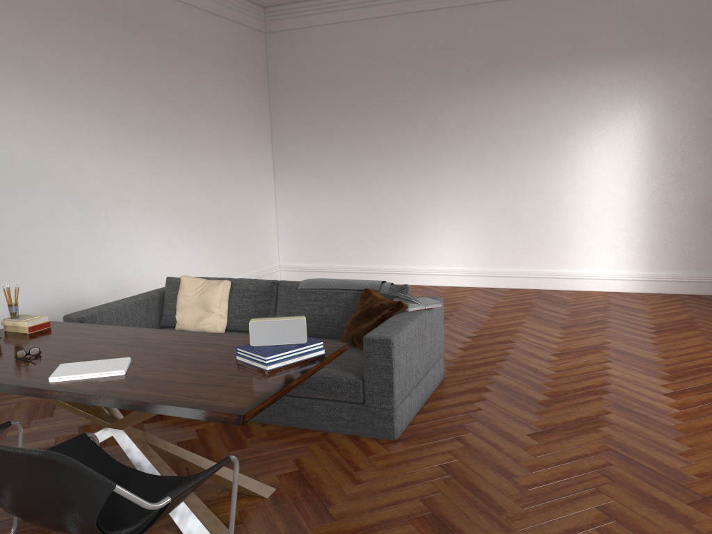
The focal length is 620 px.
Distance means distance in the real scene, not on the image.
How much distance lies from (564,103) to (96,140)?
5.43 metres

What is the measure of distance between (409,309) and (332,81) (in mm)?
5400

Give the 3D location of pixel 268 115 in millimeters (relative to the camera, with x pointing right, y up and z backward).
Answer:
(-1299, 2433, -9107)

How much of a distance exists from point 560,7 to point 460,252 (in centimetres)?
326

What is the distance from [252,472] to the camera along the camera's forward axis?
3.43m

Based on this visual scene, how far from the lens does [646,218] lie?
296 inches

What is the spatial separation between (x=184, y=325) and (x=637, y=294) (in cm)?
548

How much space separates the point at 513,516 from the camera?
290 centimetres

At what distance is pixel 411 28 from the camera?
817 centimetres

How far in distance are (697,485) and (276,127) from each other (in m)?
7.49

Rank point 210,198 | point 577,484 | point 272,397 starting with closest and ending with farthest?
point 272,397 < point 577,484 < point 210,198

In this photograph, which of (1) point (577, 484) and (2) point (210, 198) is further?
(2) point (210, 198)

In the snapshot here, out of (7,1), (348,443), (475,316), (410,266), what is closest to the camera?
(348,443)

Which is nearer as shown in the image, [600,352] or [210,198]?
[600,352]

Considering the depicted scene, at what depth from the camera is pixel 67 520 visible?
6.44 ft

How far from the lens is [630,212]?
24.8 ft

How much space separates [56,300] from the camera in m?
5.69

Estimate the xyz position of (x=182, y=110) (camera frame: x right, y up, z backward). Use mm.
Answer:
(-2049, 2011, -7282)

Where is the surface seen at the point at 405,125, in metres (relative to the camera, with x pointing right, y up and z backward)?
(0.67, 2.12, -8.43)

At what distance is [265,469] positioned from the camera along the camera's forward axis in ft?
11.3

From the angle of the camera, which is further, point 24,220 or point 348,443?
point 24,220

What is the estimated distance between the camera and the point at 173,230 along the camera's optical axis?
7.20 metres

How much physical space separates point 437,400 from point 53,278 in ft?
12.1
